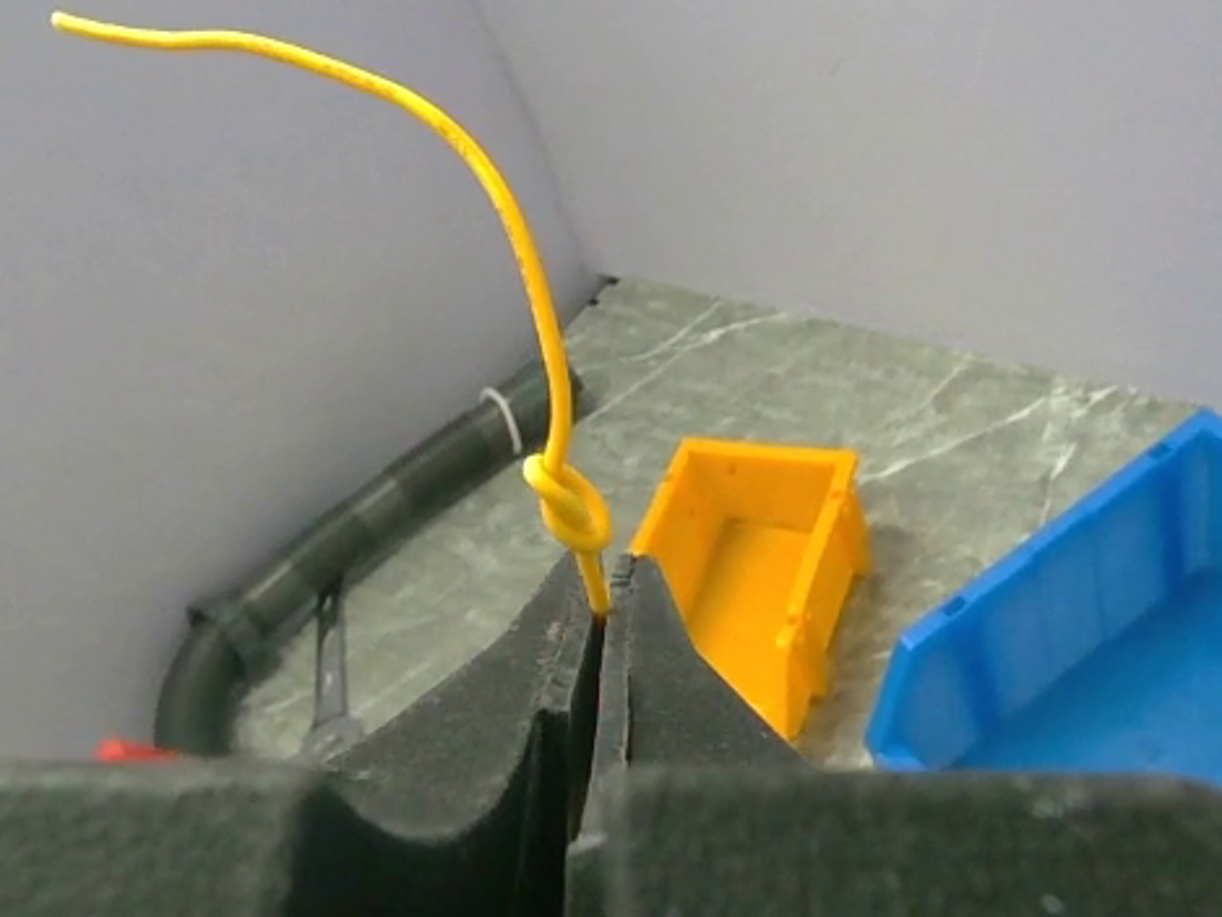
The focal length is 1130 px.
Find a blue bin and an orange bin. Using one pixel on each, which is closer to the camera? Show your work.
Blue bin: pixel (1202, 634), depth: about 60.8 cm
Orange bin: pixel (756, 530), depth: about 75.9 cm
Depths: 60.8 < 75.9
Answer: blue bin
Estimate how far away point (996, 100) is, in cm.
67.0
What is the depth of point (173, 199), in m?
0.748
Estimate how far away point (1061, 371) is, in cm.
78.0
